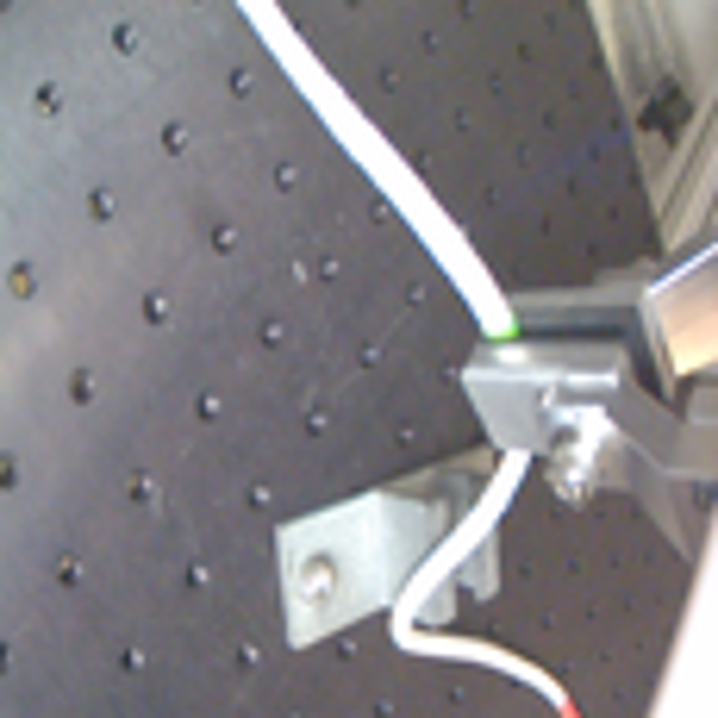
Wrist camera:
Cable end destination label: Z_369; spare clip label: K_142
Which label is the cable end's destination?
Z_369
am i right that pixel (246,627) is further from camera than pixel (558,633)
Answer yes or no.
no
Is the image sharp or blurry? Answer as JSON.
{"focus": "blurry"}
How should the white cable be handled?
Gently, without kinking or yanking it
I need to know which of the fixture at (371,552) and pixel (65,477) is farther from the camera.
the fixture at (371,552)
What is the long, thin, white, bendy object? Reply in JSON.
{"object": "cable"}
